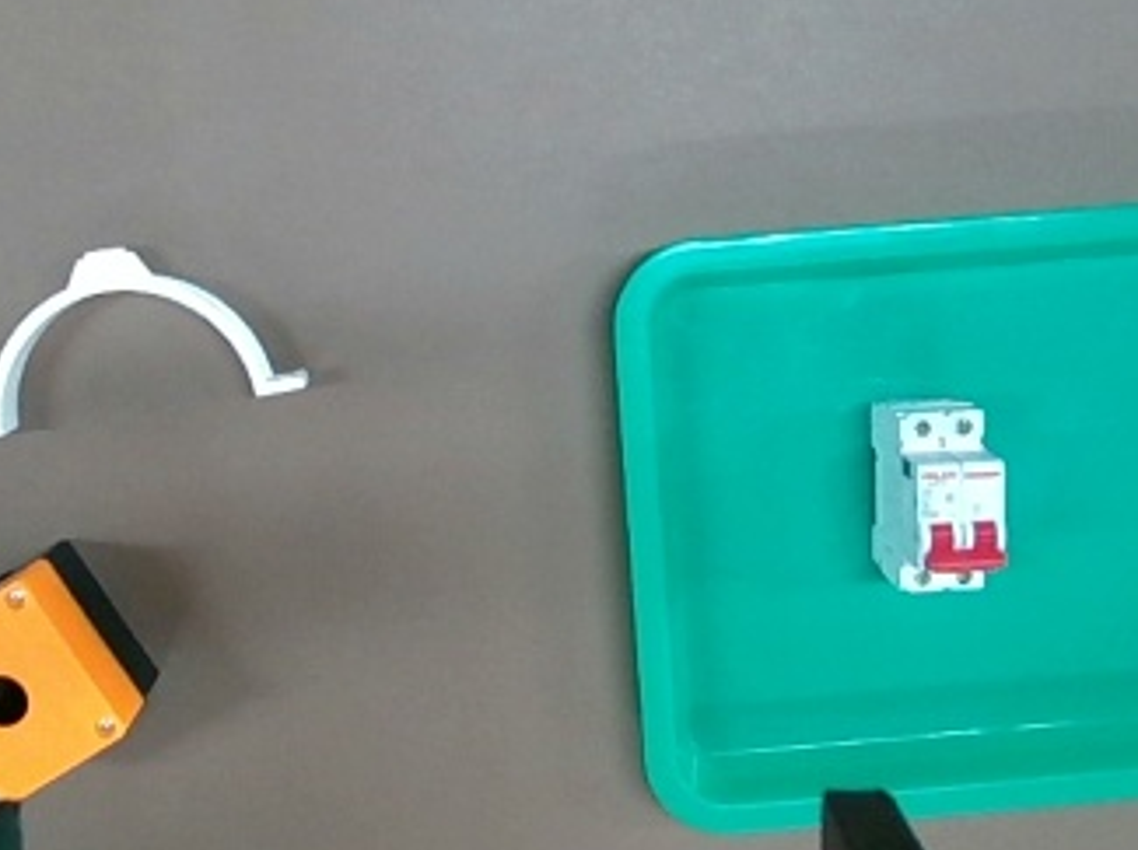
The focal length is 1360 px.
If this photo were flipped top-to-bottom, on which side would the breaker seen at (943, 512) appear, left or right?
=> right
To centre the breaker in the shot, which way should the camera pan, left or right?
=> right
